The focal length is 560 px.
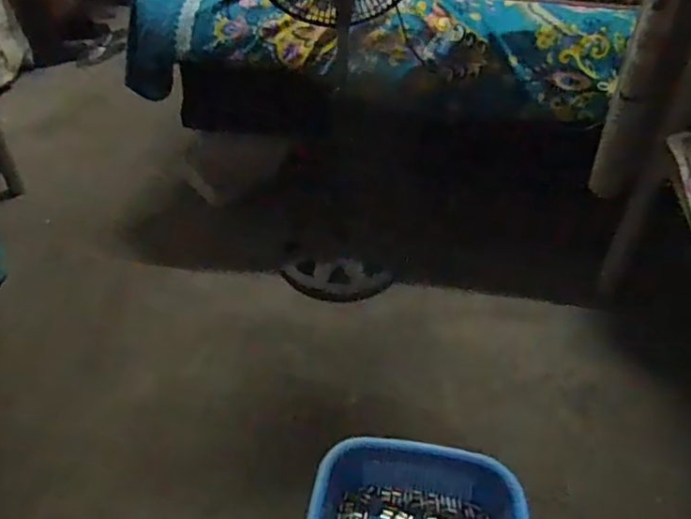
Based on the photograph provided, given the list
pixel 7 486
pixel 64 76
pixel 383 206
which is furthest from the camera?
pixel 64 76

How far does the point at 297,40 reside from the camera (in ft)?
3.571

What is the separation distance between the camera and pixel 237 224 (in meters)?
1.279

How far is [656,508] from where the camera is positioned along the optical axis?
2.982 feet

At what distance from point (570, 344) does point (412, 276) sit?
1.126ft

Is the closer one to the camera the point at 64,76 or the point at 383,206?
the point at 383,206

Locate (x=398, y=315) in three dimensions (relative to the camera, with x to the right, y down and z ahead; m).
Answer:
(0.110, 0.113, 1.201)

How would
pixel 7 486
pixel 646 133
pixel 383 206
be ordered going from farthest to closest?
pixel 383 206 > pixel 646 133 > pixel 7 486

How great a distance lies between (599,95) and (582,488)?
695 millimetres

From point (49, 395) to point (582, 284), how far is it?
1.049 metres

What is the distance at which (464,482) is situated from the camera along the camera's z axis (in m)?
0.641

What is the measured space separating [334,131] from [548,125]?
0.431m

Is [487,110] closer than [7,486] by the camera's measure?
No

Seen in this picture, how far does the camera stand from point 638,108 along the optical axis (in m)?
1.002

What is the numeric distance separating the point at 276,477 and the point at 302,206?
21.71 inches

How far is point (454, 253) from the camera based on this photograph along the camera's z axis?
4.062 feet

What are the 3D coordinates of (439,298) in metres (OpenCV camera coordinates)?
(0.199, 0.079, 1.229)

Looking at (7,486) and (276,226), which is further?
(276,226)

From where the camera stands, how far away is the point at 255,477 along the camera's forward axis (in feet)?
3.181

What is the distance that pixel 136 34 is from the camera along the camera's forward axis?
1113 millimetres

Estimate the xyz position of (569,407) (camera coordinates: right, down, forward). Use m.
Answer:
(0.408, 0.266, 1.075)

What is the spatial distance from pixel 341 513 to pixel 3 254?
1.066m

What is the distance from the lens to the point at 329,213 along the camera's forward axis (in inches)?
48.25
